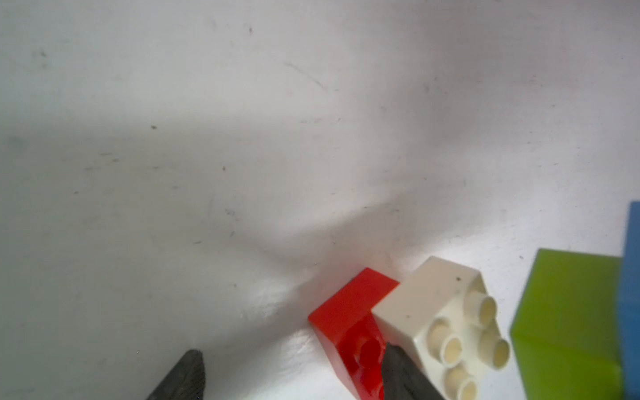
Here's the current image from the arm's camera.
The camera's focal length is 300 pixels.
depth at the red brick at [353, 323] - 9 centimetres.
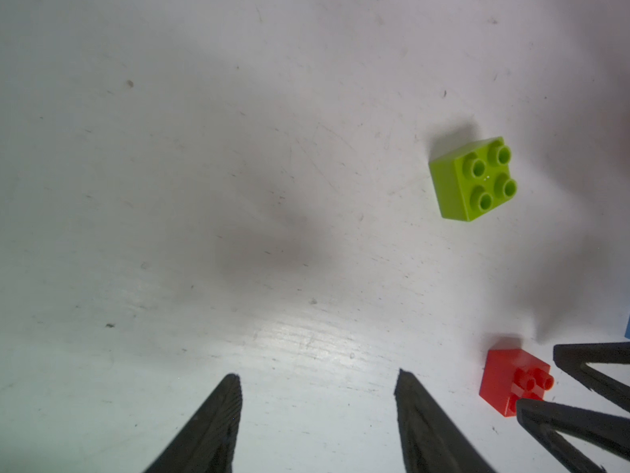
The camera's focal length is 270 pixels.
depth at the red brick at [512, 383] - 16 centimetres.
